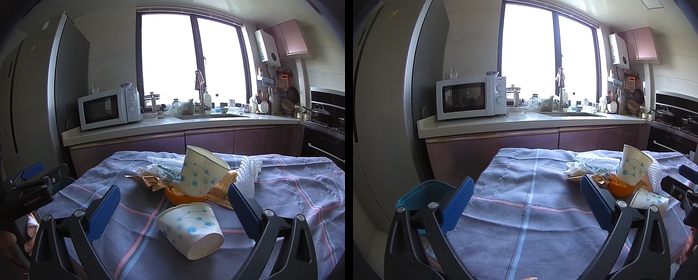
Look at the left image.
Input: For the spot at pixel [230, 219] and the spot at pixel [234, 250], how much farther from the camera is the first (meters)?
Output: about 0.063 meters
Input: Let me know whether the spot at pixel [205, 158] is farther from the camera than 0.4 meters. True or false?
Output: false
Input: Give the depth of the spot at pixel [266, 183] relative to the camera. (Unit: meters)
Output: about 0.266 meters
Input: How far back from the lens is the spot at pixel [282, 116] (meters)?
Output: about 1.297 meters
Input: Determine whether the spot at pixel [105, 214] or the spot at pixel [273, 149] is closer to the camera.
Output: the spot at pixel [105, 214]
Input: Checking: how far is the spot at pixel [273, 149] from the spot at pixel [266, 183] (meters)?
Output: about 0.992 meters
